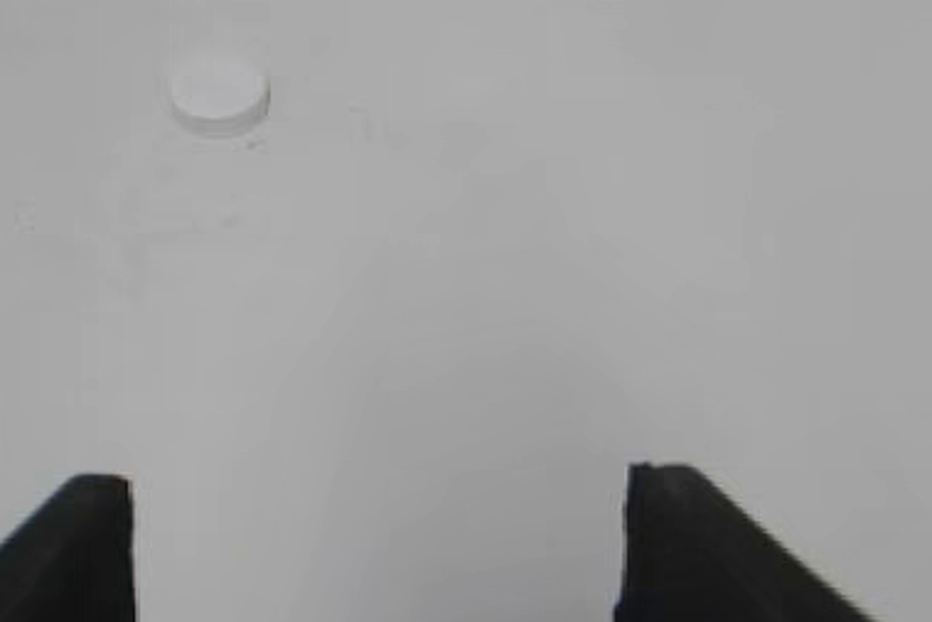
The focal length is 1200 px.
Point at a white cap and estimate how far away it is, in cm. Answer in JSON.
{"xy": [217, 87], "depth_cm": 47.1}
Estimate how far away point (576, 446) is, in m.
0.387
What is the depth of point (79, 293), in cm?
41.5
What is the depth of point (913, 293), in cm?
42.8
